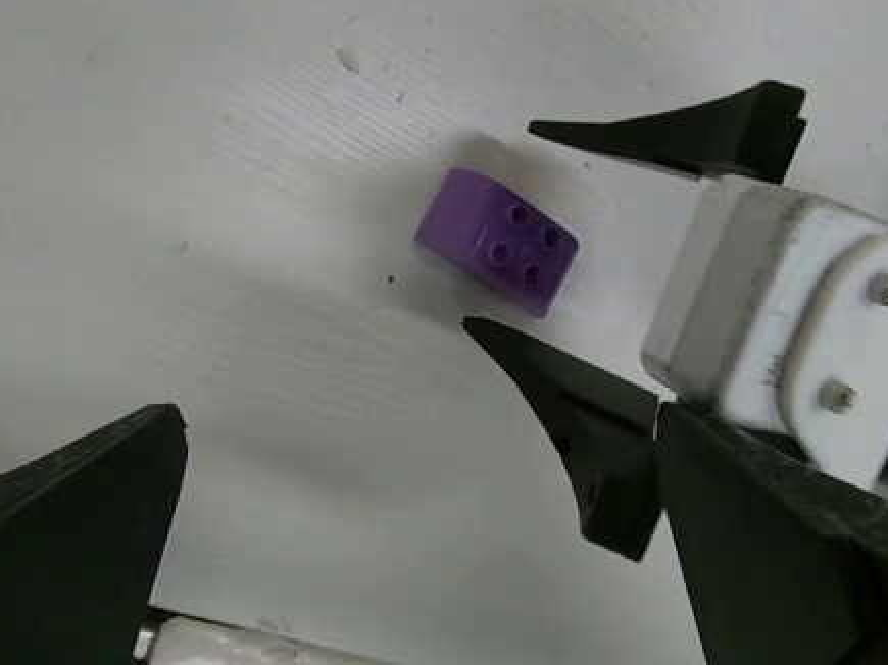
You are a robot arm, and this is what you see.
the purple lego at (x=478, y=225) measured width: 33 mm
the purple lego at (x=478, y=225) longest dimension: 58 mm
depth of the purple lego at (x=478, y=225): 288 mm
